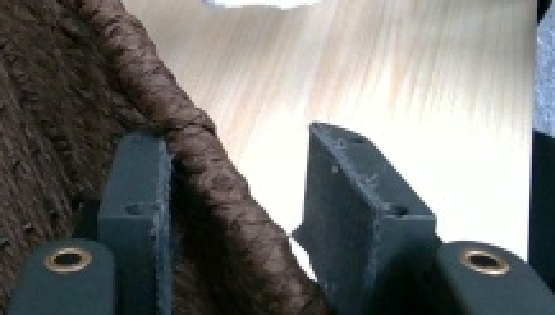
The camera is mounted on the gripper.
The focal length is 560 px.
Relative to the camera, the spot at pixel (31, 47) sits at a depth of 176 millimeters.
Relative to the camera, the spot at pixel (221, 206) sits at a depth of 91 millimeters.
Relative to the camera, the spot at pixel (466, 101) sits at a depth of 282 millimeters.
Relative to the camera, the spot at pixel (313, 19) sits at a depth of 283 millimeters.
